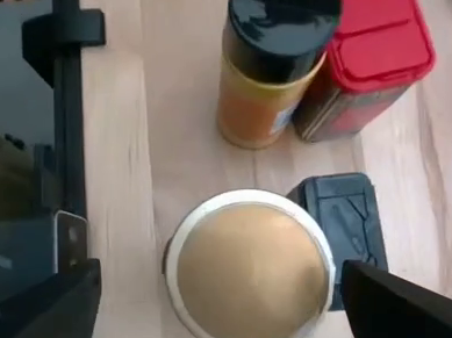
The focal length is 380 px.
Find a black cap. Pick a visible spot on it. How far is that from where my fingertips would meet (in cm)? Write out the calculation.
Where the fingertips would meet: pixel (222, 272), depth ≈ 10.9 cm
Black cap: pixel (280, 28), depth ≈ 14.3 cm
Forward = object depth - fingertip depth = 14.3 - 10.9 = 3.4 cm
Right of the fingertips ≈ 2.6 cm
Down from the fingertips ≈ -8.7 cm
Straight-line distance = √(forward² + right² + down²) = √(3.4² + 2.6² + (-8.7)²) = 9.7 cm
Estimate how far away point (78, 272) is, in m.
0.092
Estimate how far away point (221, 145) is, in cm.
25.2
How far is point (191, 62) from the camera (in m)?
0.262
